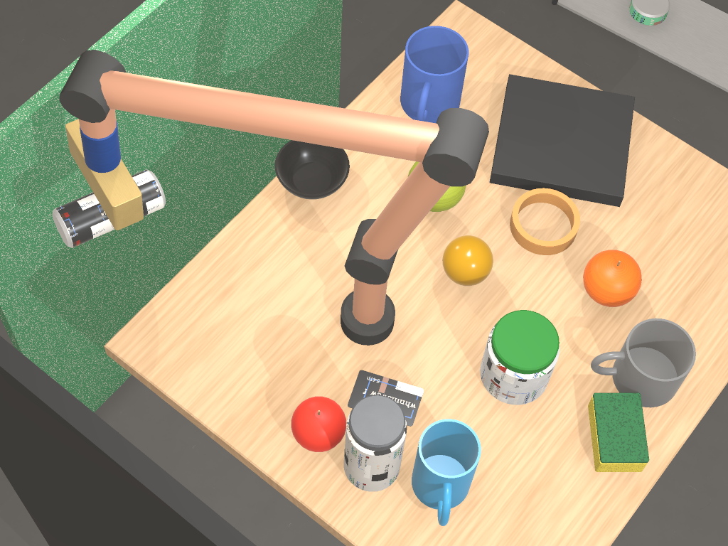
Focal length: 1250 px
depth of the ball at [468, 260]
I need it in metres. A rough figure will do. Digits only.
1.6

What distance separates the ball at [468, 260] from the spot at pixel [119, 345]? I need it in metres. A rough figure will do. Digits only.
0.5

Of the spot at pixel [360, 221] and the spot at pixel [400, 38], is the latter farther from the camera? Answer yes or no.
Yes.

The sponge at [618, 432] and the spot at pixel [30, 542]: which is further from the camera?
spot at pixel [30, 542]

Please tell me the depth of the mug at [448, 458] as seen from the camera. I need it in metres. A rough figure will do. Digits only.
1.5

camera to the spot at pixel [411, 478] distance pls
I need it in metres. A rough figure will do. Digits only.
1.5

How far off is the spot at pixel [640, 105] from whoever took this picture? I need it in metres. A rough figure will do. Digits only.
2.7

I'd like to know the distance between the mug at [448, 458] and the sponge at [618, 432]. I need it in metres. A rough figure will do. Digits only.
0.2

